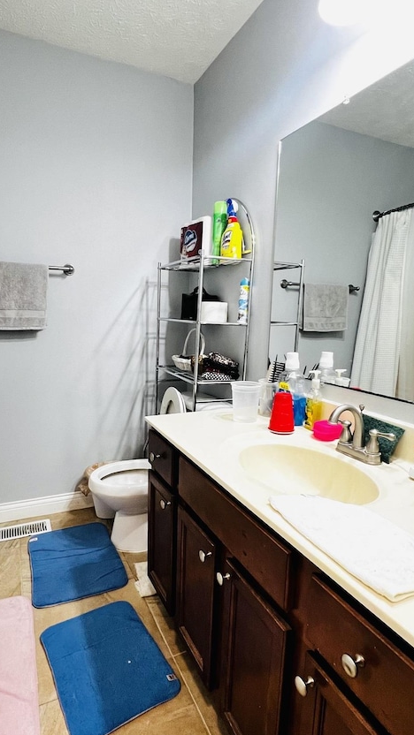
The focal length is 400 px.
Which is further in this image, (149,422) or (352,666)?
(149,422)

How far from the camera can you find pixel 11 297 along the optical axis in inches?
81.0

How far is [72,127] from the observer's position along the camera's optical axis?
219 centimetres

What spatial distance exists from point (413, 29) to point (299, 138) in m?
0.46

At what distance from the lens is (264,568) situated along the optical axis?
2.82 ft

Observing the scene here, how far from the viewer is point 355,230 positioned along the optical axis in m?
1.33

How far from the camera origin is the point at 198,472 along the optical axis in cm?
117

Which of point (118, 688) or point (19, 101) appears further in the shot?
point (19, 101)

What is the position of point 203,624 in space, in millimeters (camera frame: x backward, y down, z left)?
(-1166, 770, 9)

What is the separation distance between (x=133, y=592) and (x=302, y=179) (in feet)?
6.00

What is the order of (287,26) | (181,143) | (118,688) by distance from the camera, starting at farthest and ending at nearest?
1. (181,143)
2. (287,26)
3. (118,688)

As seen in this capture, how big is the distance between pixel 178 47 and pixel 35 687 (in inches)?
110

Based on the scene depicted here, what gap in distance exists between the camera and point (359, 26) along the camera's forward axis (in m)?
1.29

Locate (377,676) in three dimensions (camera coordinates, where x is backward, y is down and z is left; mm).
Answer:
(-582, 462, -254)

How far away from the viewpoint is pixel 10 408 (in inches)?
86.8

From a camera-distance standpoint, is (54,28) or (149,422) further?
(54,28)

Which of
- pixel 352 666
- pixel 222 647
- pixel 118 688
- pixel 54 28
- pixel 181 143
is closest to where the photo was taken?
pixel 352 666

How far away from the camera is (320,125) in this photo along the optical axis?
1439 mm

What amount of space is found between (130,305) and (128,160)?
80 cm

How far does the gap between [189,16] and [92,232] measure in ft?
3.48

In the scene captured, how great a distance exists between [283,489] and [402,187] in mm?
927

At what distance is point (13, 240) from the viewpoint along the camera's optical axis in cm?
213

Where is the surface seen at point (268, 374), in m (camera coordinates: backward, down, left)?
(-1.71, 0.03, -0.26)
